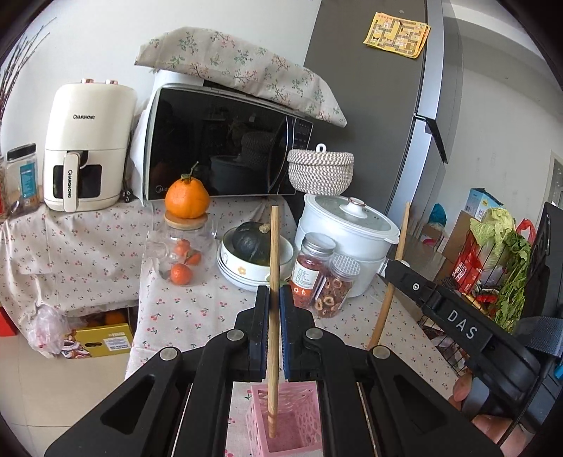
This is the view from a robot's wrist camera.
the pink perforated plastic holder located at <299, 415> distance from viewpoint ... 20.4 cm
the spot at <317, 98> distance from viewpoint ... 52.3 cm
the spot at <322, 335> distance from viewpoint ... 7.8 cm
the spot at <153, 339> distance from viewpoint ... 26.5 cm
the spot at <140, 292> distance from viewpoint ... 38.1 cm
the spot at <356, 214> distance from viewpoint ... 45.1 cm
